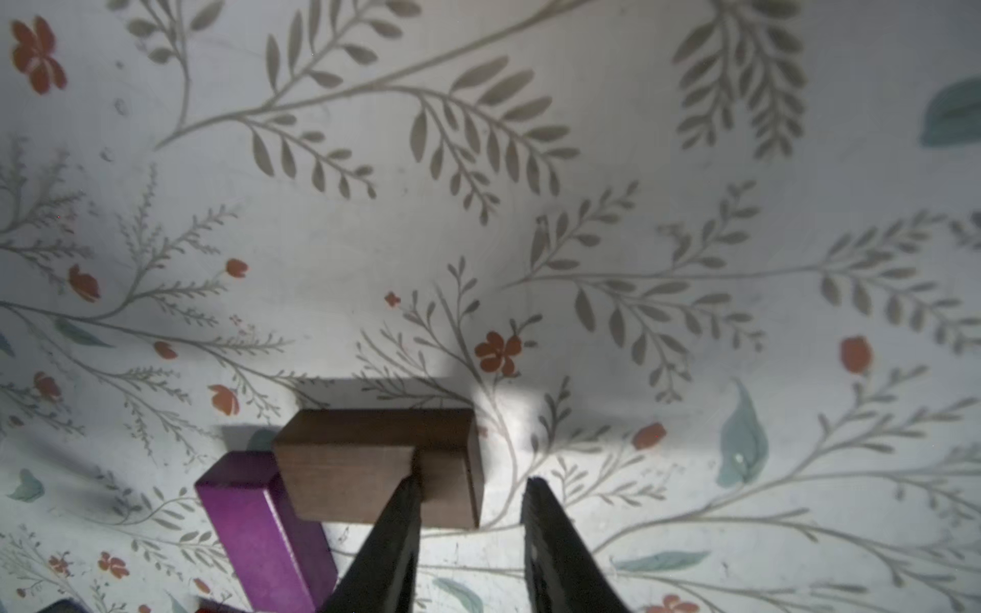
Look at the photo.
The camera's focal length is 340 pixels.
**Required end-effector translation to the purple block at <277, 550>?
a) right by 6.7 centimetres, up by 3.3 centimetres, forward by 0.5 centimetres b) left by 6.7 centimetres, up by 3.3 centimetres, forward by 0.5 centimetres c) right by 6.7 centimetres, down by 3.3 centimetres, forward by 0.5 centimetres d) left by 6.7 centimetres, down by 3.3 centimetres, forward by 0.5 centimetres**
d

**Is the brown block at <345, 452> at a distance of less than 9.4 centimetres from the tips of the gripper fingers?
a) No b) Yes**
b

